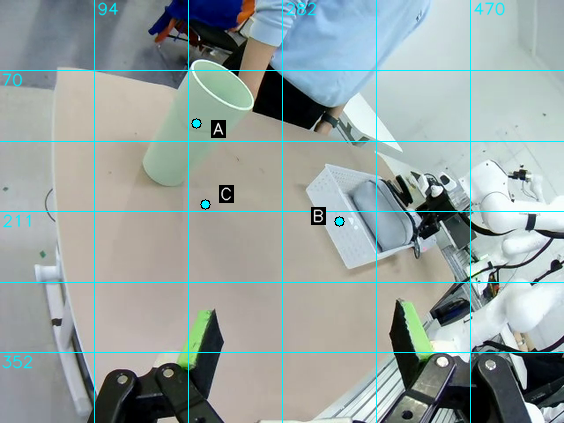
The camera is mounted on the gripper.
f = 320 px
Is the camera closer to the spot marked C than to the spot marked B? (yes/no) Yes.
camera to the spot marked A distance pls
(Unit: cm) Roughly 34.2 cm.
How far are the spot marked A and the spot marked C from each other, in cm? Roughly 14.2 cm.
